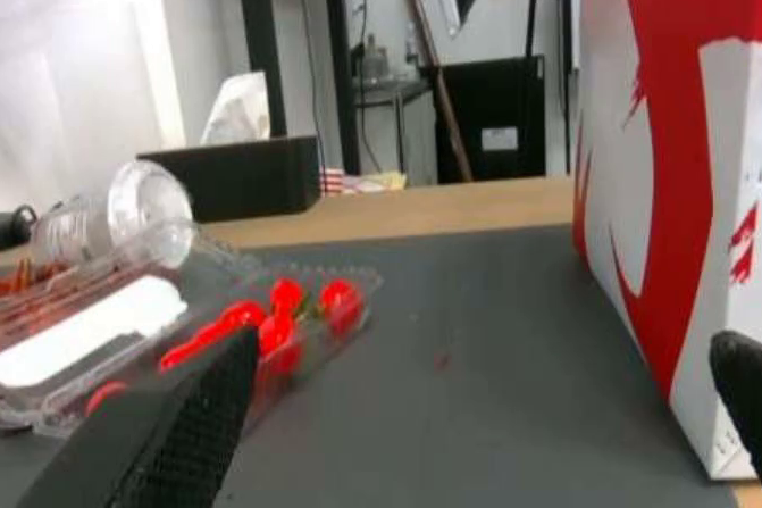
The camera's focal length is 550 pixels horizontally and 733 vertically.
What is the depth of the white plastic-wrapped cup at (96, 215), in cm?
52.6
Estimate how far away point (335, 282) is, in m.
0.399
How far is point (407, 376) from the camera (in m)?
0.335
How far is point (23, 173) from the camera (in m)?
0.898
